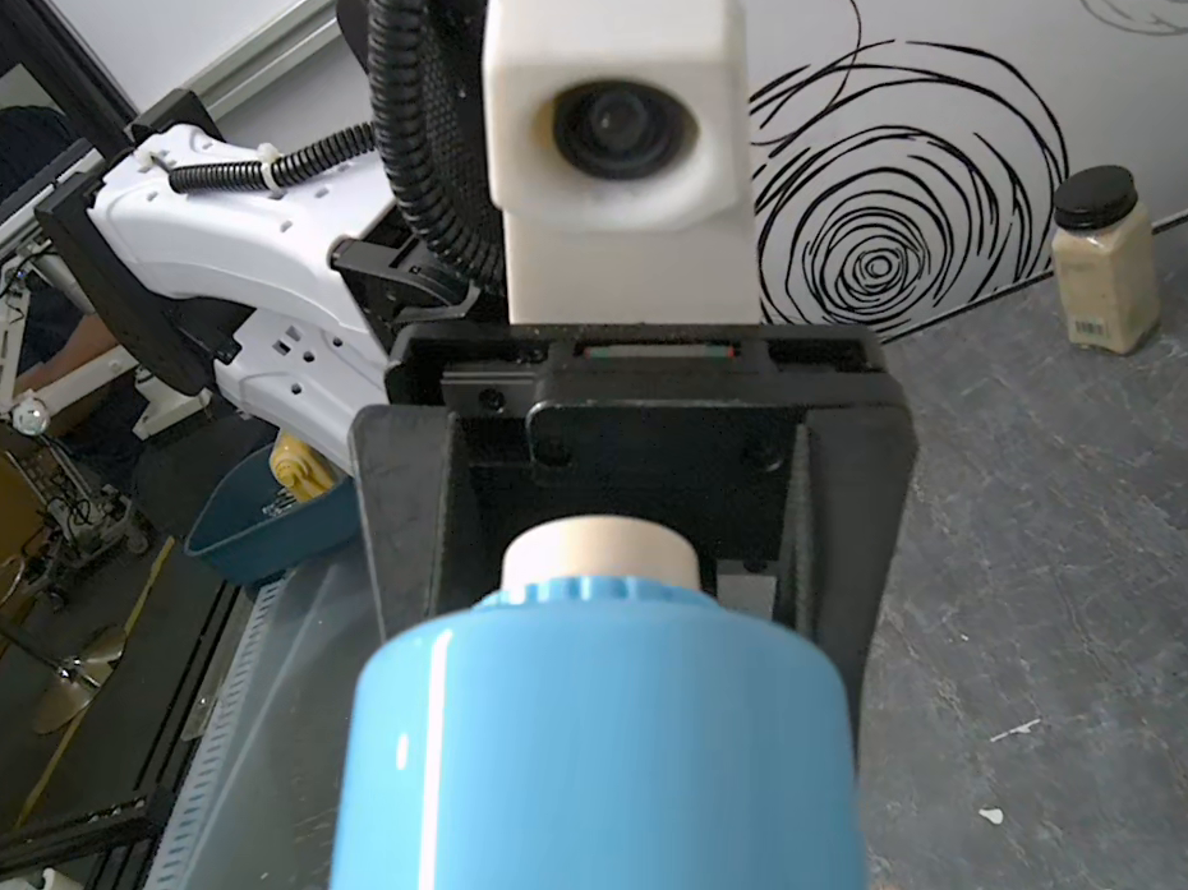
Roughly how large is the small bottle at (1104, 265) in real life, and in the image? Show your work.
True size ≈ 10.9 cm
Edges: (1095, 167), (1112, 351)
Apparent size = √((1112 − 1095)² + (351 − 167)²) = 185 px
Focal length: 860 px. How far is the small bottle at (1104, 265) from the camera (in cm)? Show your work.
Distance from the camera = focal length × true size / apparent size = 860 × 10.9 / 185 = 50.7 cm
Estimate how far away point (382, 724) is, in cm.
8.3
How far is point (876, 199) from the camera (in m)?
0.68
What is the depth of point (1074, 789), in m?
0.41
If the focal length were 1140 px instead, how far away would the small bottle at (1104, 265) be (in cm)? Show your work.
Distance from the camera = focal length × true size / apparent size = 1140 × 10.9 / 185 = 67.2 cm
